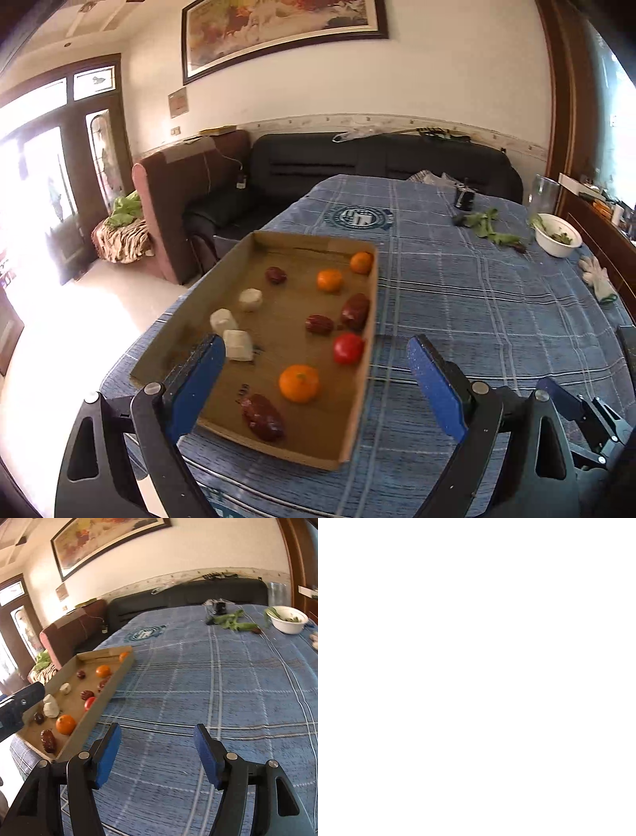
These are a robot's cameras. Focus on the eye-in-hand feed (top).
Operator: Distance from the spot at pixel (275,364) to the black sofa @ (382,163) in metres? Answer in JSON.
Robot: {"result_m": 1.380}
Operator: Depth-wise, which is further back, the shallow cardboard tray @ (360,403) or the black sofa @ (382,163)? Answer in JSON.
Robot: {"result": "black sofa"}
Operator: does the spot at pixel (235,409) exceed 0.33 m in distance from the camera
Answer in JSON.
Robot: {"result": false}
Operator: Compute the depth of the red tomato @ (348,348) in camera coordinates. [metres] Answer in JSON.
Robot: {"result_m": 0.222}
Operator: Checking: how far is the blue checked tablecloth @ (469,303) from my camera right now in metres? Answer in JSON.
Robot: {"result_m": 0.295}
